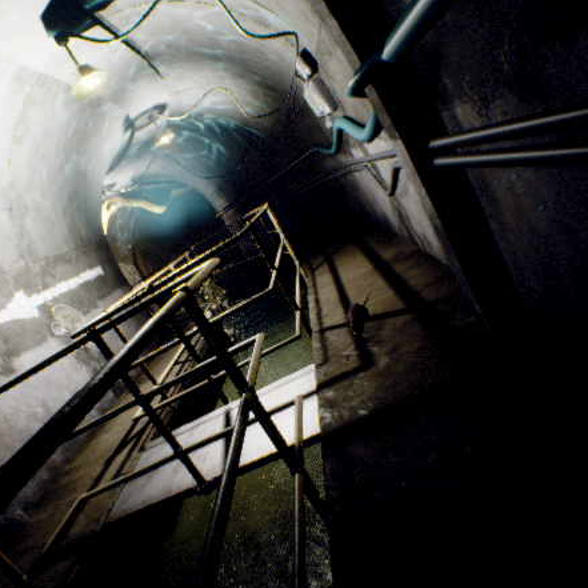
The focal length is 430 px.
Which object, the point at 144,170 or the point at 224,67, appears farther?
the point at 144,170

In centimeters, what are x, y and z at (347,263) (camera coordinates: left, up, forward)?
(-73, 41, 625)

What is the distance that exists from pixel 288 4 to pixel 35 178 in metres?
4.10

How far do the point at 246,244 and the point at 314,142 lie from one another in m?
5.62

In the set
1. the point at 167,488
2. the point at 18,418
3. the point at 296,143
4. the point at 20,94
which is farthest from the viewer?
the point at 296,143

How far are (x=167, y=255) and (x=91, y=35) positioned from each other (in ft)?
54.5

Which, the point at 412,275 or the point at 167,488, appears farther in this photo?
the point at 412,275

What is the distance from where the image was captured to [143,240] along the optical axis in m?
18.5

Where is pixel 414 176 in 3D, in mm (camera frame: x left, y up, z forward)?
(-671, 656, 2631)

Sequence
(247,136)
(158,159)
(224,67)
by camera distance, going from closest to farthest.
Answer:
(224,67) < (247,136) < (158,159)

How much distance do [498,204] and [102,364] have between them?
5594 mm

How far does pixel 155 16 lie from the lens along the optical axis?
16.8 feet

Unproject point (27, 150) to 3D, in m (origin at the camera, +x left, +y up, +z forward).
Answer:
(3.47, 1.86, 5.42)

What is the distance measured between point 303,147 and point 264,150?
1.81 meters

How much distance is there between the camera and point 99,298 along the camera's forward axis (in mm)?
6868

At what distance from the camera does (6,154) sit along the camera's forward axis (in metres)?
5.04

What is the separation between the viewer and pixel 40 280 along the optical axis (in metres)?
5.63

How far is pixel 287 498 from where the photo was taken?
3735mm

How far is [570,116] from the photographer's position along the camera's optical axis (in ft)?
3.99

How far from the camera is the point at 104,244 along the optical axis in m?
8.02

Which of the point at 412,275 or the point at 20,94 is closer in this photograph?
the point at 412,275

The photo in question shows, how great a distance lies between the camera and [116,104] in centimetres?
680

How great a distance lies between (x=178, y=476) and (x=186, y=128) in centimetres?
906
